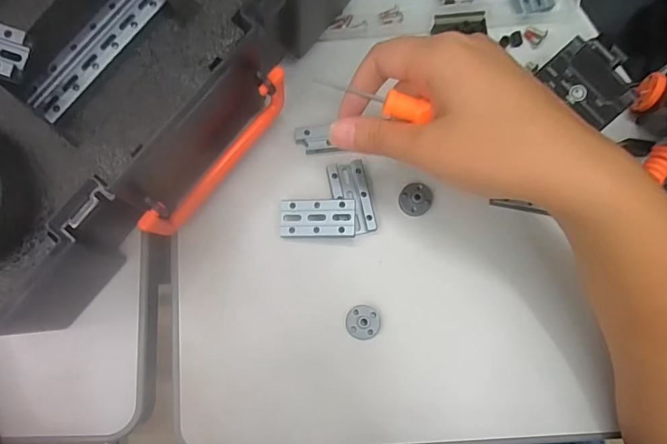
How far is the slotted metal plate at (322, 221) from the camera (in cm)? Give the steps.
Edges: (279, 219), (356, 218)
True span ~ 4.9 cm
Span in pixels = sqrt((356 - 279)**2 + (219 - 218)**2) = 77 px
Focal length ~ 420 px
Depth = focal length * true span / span in pixels = 420 * 4.9 / 77 = 26.7 cm
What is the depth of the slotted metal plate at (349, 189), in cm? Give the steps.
Edges: (342, 163), (361, 235)
True span ~ 4.9 cm
Span in pixels = sqrt((361 - 342)**2 + (235 - 163)**2) = 74 px
Depth = focal length * true span / span in pixels = 420 * 4.9 / 74 = 27.8 cm
